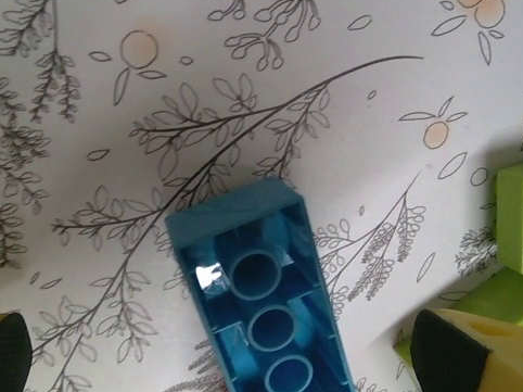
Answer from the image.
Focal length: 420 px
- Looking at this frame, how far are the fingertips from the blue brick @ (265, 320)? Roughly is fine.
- 2 centimeters.
